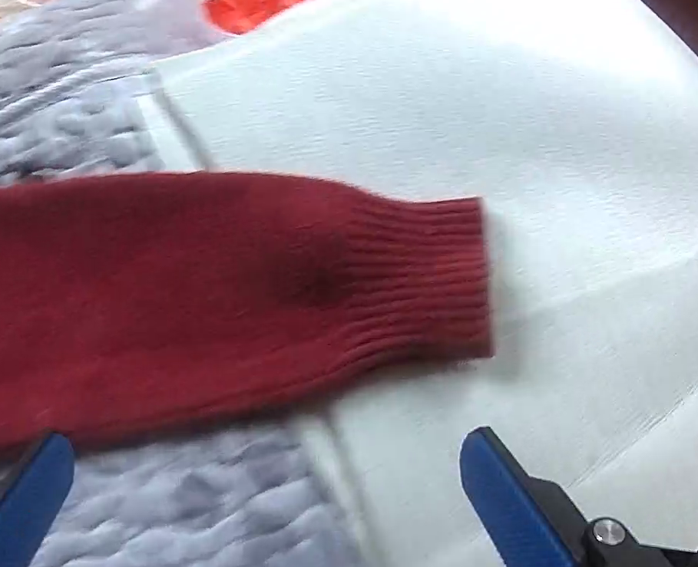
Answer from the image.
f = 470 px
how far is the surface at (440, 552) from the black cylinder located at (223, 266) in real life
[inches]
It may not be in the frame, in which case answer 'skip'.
skip
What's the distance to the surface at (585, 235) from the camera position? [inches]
8.2
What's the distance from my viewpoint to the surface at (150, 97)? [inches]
8.9
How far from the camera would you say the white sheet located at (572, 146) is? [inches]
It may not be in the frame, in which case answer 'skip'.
8.8
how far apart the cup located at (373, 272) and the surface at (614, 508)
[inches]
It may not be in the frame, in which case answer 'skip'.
skip
